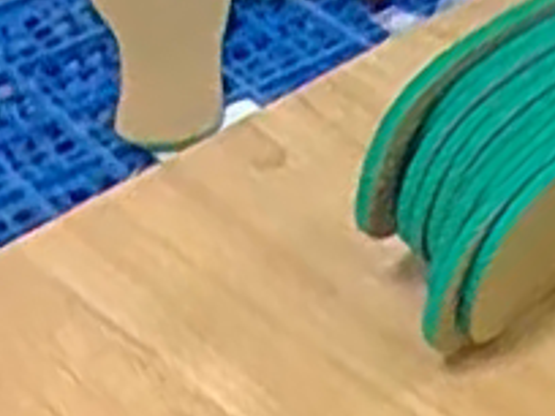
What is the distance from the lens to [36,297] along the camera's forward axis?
452mm

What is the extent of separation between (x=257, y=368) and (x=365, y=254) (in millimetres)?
50

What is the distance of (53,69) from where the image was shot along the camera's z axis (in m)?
1.062

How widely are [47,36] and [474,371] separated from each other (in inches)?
27.71

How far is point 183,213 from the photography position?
0.468m

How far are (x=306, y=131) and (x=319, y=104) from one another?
0.017m

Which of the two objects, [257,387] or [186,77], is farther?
[186,77]

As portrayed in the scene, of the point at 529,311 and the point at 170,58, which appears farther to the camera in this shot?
the point at 170,58

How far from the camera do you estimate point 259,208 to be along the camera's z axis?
46.0 cm

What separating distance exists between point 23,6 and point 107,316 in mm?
661

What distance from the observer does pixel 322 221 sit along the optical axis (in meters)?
0.450

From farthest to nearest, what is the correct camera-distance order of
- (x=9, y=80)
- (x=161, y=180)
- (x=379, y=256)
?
(x=9, y=80) → (x=161, y=180) → (x=379, y=256)

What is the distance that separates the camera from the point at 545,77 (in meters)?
0.394

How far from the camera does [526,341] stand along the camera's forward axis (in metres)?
0.410

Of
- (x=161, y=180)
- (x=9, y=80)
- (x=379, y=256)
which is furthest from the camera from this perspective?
(x=9, y=80)

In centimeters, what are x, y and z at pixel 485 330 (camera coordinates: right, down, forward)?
(5.6, 3.3, 40.6)

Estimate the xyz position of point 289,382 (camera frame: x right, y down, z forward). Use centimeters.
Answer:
(0.3, 4.6, 40.4)

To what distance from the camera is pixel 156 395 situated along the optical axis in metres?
0.411

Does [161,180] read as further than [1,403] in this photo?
Yes

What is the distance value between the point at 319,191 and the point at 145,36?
1.625ft

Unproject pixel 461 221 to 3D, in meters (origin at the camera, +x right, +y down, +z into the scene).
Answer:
(0.046, 0.004, 0.382)

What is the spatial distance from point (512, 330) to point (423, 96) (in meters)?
0.072

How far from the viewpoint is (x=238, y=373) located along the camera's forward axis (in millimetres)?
412
